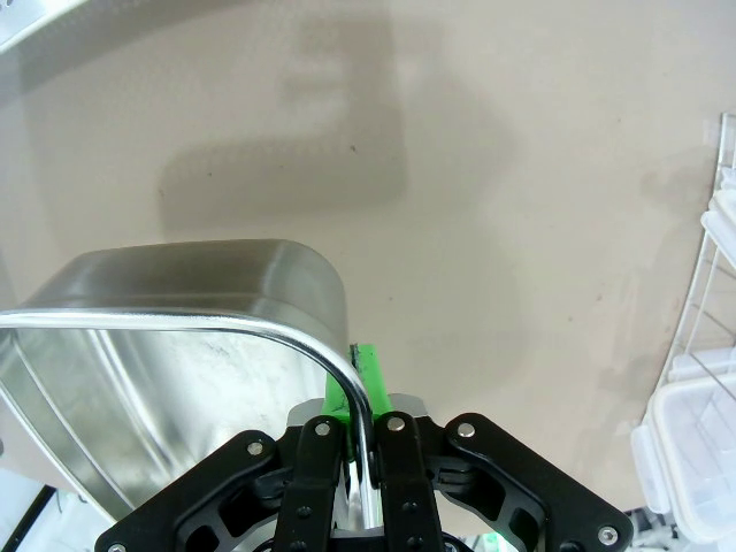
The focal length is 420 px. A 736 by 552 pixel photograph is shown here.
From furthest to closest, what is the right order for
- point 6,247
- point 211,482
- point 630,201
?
point 6,247 → point 630,201 → point 211,482

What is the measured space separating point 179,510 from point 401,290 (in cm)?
20.8

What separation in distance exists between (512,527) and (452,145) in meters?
0.201

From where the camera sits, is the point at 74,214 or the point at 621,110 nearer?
the point at 621,110

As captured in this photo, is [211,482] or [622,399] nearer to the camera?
[211,482]

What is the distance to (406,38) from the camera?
8.03 inches

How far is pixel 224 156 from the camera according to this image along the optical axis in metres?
0.235

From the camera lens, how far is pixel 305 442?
0.327 ft

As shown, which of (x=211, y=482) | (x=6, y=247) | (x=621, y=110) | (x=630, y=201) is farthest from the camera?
(x=6, y=247)

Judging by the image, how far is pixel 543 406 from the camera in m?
0.311

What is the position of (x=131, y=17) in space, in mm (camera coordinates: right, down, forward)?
(-149, -168, 194)

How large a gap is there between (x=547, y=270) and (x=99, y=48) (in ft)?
1.096

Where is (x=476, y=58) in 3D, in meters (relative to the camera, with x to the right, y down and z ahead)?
(0.061, -0.128, 0.207)

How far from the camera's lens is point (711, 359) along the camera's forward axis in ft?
0.942

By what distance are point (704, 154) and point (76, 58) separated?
0.442 metres

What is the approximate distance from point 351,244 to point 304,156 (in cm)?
6.1

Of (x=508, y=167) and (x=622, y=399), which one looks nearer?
(x=508, y=167)

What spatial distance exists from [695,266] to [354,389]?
0.297 metres

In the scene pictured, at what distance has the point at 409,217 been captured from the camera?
249mm

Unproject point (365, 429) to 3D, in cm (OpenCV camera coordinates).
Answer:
(-0.1, 4.1, 11.5)

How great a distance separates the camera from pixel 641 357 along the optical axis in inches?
11.40

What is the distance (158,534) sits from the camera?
69 millimetres

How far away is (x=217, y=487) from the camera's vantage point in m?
0.085
